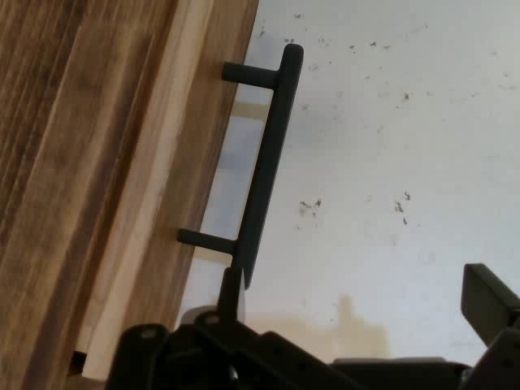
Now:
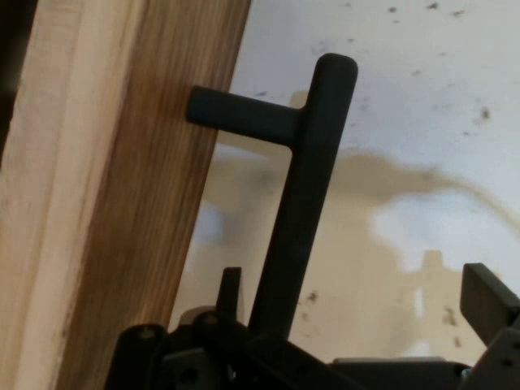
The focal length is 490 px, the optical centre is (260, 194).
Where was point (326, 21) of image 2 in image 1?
[317, 53]
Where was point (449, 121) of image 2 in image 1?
[388, 101]
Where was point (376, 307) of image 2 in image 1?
[355, 205]
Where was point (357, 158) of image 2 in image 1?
[339, 123]
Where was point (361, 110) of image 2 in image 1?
[339, 98]
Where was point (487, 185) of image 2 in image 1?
[412, 133]
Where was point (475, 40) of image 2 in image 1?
[399, 59]
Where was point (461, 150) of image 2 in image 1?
[396, 116]
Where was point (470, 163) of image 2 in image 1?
[402, 122]
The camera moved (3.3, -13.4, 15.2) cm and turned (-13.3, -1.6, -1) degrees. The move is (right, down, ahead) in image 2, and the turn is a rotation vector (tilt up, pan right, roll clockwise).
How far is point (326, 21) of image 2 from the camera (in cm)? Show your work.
Match in image 1: (317, 53)
Lens distortion: small
With the camera's turn undone = (317, 53) rotated by (13.3, 1.6, 1) degrees = (341, -81)
Parallax in y = -81 − 21 = -102 px
Pixels from centre = -81 − 194 = -275 px
Depth = (focal length × move down − pixels from centre × move ahead) / parallax = (490 × (-13.4) − (-275) × 15.2) / (-102) = (-6566 − (-4180)) / (-102) = -2386 / (-102) = 23.4 cm
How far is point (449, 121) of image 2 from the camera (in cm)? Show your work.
Match in image 1: (388, 101)
Lens distortion: small
With the camera's turn undone = (388, 101) rotated by (13.3, 1.6, 1) degrees = (416, -23)
Parallax in y = -23 − 121 = -144 px
Pixels from centre = -23 − 194 = -217 px
Depth = (focal length × move down − pixels from centre × move ahead) / parallax = (490 × (-13.4) − (-217) × 15.2) / (-144) = (-6566 − (-3298.4)) / (-144) = -3267.6 / (-144) = 22.7 cm
